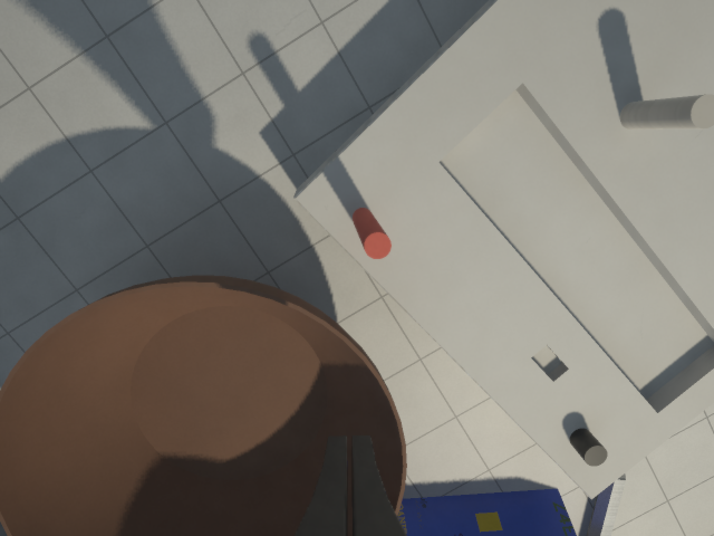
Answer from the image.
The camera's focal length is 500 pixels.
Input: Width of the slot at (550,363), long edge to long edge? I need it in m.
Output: 0.007m.
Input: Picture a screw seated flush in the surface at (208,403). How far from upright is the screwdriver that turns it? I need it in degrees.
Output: 0°.
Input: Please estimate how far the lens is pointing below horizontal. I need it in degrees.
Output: 74°.
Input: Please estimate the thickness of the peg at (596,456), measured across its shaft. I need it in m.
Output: 0.008m.
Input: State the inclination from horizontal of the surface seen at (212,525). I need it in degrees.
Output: 56°.
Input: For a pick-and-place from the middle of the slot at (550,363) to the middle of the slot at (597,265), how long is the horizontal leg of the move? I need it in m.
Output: 0.036m.
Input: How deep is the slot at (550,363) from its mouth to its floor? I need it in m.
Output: 0.005m.
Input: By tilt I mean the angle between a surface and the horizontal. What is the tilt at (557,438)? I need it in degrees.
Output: 0°.
